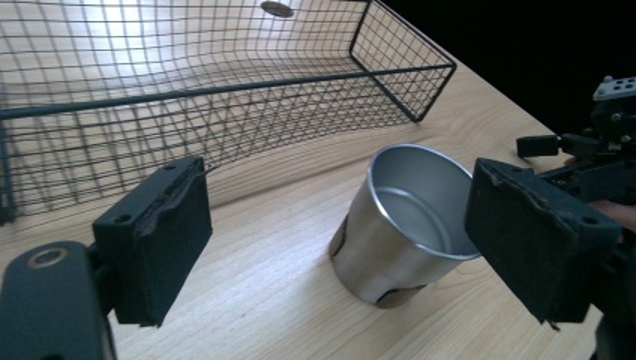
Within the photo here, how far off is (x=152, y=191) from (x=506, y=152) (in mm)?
417

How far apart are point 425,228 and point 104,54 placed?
32.9 centimetres

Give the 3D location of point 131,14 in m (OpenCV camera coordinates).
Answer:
(-0.211, -0.187, 0.364)

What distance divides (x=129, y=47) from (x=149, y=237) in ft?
1.089

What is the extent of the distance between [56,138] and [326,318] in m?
0.228

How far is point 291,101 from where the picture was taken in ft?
1.110

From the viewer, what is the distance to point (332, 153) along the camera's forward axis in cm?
30.6

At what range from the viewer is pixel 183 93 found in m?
0.175

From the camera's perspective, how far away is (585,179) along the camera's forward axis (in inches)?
10.56

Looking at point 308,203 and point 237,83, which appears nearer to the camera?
point 308,203

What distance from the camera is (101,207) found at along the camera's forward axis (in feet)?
0.692

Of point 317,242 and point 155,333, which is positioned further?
point 317,242

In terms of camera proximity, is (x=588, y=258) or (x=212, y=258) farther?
(x=212, y=258)

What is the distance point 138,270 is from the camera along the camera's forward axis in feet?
0.220

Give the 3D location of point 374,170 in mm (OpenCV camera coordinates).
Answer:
(35, -6, 204)

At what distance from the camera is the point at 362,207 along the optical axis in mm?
177

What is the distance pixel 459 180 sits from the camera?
0.671ft
